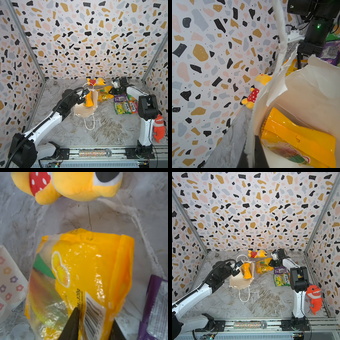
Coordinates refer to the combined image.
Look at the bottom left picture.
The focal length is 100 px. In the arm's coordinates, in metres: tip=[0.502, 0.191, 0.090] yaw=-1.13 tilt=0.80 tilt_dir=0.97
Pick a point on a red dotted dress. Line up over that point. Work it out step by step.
Red dotted dress: at (39, 181)
Going straight down, the gripper lands at: (90, 312)
Gap right in the picture ≈ -0.104 m
Gap up in the picture ≈ 0.194 m
Picture right, in the arm's axes = (cos(yaw), sin(yaw)) = (cos(-1.13), sin(-1.13)) = (0.427, -0.904)
Picture up, in the arm's axes = (-sin(yaw), cos(yaw)) = (0.904, 0.427)
Move = gap right * picture right + gap up * picture up = -0.104 * (0.427, -0.904) + 0.194 * (0.904, 0.427) = (0.131, 0.177) m
Goal = tip + move = (0.502, 0.191) + (0.131, 0.177) = (0.633, 0.368) m
Length of the move = sqrt(0.131^2 + 0.177^2) = 0.220 m
Lined up already (within 0.02 m)? 0.220 >= 0.02, so no
